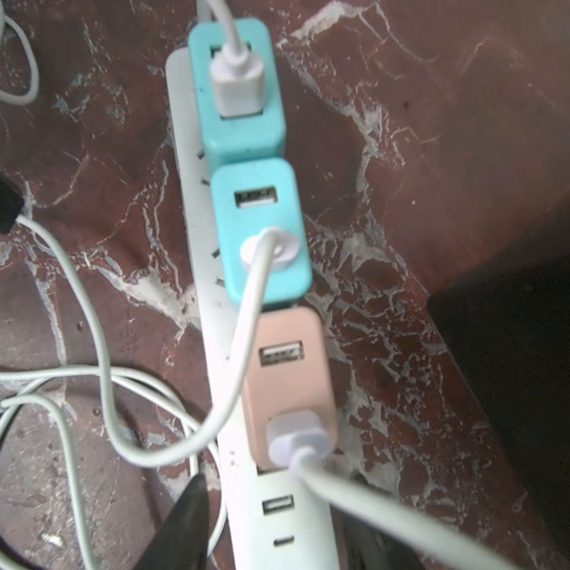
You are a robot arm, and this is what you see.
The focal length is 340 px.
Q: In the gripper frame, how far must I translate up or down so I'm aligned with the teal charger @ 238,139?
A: Up by 8.2 cm
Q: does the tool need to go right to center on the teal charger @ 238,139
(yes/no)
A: No
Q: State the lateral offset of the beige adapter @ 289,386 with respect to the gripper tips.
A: Right by 0.3 cm
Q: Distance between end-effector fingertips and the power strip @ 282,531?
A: 5.1 cm
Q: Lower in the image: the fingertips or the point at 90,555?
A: The point at 90,555
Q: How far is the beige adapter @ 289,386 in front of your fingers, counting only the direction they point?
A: 1.2 cm
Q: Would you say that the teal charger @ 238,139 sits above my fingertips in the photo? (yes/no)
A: Yes
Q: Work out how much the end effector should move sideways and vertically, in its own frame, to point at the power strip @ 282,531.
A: Right by 0.2 cm, down by 4.8 cm
